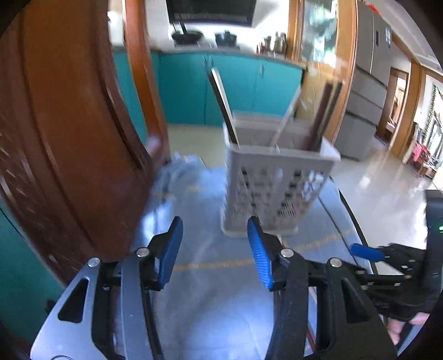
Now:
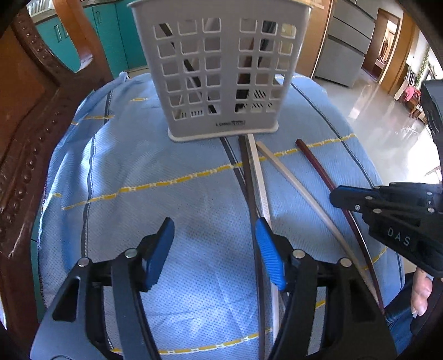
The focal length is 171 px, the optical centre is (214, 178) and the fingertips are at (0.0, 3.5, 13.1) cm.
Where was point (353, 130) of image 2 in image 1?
[353, 224]
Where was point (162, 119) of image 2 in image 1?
[215, 213]
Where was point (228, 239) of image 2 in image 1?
[260, 302]
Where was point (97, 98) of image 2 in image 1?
[162, 179]
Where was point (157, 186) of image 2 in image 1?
[214, 267]
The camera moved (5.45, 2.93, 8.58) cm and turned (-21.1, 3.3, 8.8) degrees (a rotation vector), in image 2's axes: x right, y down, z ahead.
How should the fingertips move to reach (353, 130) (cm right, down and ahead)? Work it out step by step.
In image 1: (353, 224)
Lens distortion: too large to triangulate
Depth by eye ~ 19.9 cm
Right of the camera ~ 22.6 cm
Down from the camera ~ -7.9 cm
Offset = (right, down, depth) - fingertips = (22.6, -7.9, 19.9) - (0.0, 3.5, 13.1) = (22.6, -11.4, 6.8) cm
Is that point where the fingertips would close? no
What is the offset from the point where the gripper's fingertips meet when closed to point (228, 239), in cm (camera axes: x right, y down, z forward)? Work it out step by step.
In image 1: (260, 302)
Lens distortion: too large to triangulate
Depth by eye ~ 13.4 cm
Right of the camera ~ 1.2 cm
Down from the camera ~ 5.0 cm
Offset = (right, down, depth) - fingertips = (1.2, 5.0, 13.4) - (0.0, 3.5, 13.1) = (1.2, 1.5, 0.3) cm
Is that point where the fingertips would close? maybe
